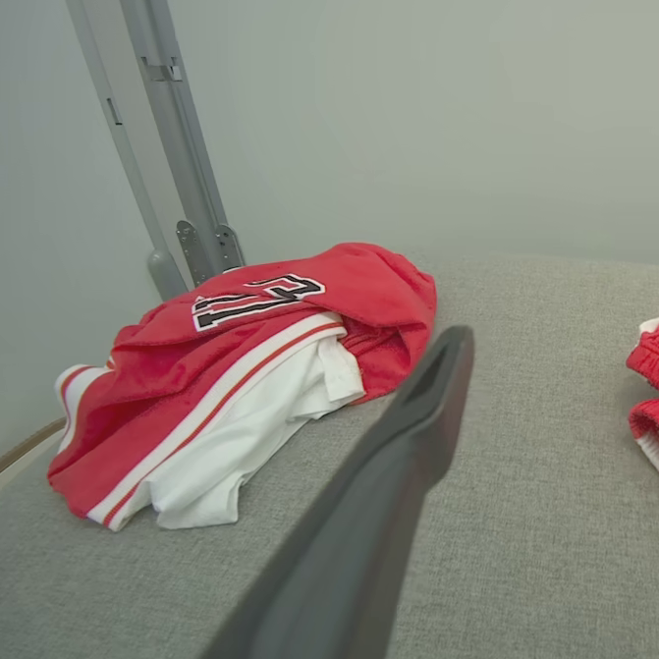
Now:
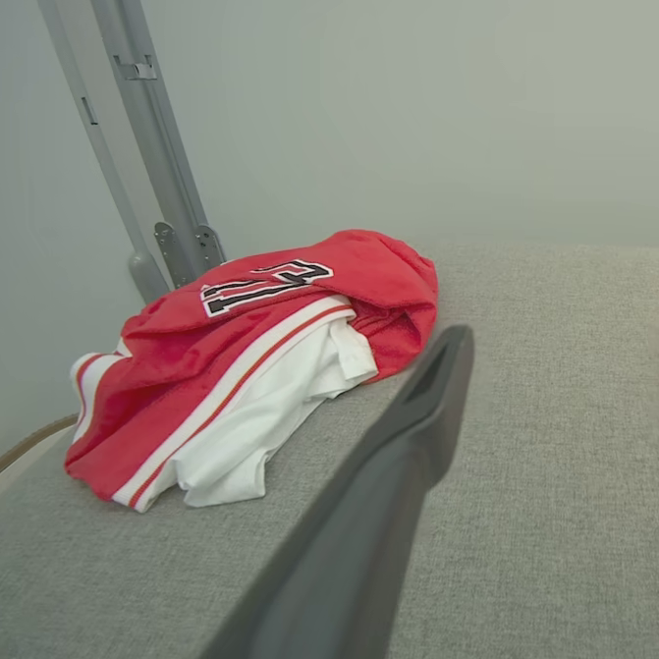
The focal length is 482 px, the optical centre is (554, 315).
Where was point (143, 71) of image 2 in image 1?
[170, 72]
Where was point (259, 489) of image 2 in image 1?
[232, 514]
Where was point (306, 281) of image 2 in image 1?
[297, 297]
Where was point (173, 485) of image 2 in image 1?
[147, 505]
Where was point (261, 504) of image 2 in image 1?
[233, 530]
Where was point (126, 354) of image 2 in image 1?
[113, 366]
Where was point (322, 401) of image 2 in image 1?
[306, 421]
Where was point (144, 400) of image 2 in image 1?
[127, 415]
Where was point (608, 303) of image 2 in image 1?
[610, 327]
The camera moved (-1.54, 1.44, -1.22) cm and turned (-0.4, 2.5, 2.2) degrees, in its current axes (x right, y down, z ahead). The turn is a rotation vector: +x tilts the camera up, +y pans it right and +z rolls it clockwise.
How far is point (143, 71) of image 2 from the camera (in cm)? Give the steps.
Same point in image 1: (170, 72)
Lens distortion: too large to triangulate
Estimated depth: about 69.0 cm
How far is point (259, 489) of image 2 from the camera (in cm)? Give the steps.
Same point in image 1: (232, 514)
Lens distortion: too large to triangulate
Estimated depth: about 22.5 cm
